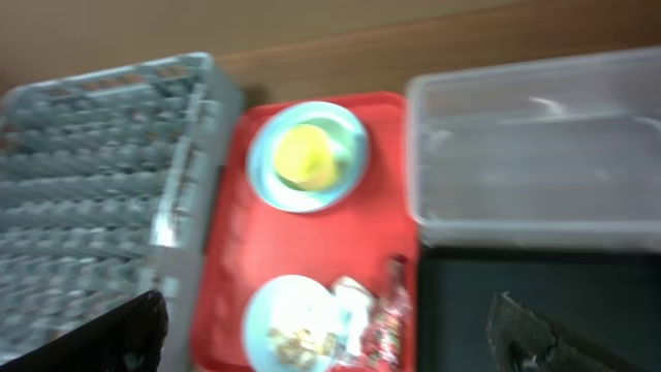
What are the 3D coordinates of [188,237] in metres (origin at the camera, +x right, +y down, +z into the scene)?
(-0.195, 0.074, 0.469)

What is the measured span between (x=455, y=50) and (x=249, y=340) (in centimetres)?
52.3

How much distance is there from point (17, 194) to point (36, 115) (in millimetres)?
177

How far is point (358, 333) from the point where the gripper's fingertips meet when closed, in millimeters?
328

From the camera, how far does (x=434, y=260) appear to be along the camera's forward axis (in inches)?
16.06

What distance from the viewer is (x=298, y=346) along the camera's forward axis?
1.341 ft

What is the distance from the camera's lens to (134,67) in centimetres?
58.9

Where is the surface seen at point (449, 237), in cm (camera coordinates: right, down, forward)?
(13.7, 5.9, 37.6)

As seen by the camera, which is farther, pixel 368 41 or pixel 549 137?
pixel 368 41

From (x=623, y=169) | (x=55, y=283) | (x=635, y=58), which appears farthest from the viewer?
(x=55, y=283)

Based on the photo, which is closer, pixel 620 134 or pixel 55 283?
pixel 620 134

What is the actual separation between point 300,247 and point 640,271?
385 millimetres

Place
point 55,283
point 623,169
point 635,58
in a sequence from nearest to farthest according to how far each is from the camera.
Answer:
point 635,58
point 623,169
point 55,283

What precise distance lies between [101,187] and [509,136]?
0.65m

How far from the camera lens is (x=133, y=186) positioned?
556 millimetres

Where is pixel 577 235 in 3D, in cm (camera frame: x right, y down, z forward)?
(23.9, 4.8, 31.7)

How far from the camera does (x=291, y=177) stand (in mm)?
412

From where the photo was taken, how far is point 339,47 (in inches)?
23.80

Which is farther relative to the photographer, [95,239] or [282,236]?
[95,239]

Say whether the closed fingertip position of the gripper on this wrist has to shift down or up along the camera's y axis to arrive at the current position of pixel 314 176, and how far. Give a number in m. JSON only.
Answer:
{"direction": "up", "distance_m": 0.045}

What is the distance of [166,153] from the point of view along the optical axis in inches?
22.52

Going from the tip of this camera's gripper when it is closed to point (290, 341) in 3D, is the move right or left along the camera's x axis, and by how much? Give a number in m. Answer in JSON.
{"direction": "left", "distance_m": 0.045}

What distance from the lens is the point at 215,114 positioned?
0.54 meters

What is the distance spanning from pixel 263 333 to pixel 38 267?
448mm

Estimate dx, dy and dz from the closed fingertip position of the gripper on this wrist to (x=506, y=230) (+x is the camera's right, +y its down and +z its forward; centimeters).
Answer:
(17.6, 1.1, 23.3)

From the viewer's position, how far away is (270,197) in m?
0.50

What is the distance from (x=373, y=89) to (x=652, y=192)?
14.74 inches
